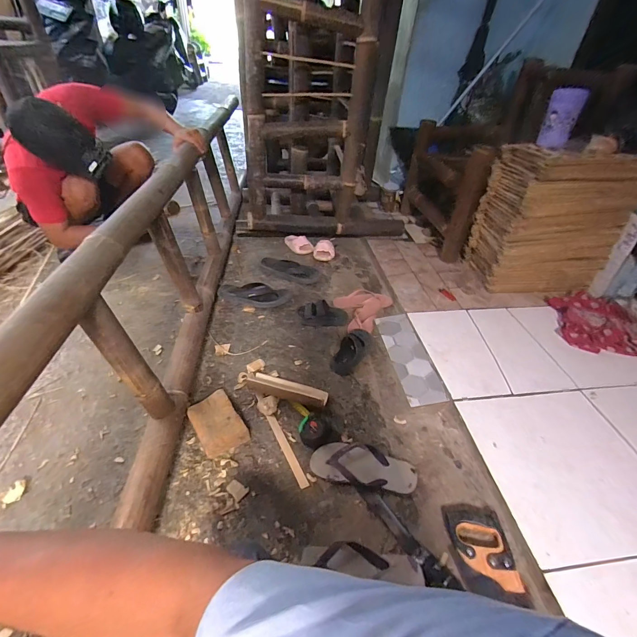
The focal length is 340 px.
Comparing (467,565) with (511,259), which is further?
(511,259)

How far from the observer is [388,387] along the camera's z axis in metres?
1.019

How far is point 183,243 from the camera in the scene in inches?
62.93

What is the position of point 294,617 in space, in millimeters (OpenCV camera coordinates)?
(-14, 177, 201)

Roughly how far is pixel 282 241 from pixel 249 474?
1116 millimetres

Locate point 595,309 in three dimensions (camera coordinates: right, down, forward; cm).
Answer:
(100.3, -3.4, 122.8)

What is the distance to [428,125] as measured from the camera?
1.594m

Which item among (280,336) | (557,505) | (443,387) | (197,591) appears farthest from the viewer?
(280,336)

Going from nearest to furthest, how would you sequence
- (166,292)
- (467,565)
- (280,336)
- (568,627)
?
(568,627)
(467,565)
(280,336)
(166,292)

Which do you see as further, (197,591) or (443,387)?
(443,387)

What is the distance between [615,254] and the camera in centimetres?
118.0

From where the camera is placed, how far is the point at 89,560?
0.825 ft

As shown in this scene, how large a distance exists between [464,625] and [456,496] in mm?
729

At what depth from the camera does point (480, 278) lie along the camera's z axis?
1349 millimetres

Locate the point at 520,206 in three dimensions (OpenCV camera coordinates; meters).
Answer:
(0.665, -0.367, 1.116)

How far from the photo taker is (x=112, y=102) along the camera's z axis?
1246mm

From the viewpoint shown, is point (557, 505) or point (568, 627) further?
point (557, 505)

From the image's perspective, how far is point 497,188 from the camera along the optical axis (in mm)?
1200

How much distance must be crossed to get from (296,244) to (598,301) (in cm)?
122.1

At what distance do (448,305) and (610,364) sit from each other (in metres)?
0.532

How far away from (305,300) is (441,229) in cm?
75.6

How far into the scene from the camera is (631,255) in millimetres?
1163

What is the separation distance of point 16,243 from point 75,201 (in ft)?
1.469
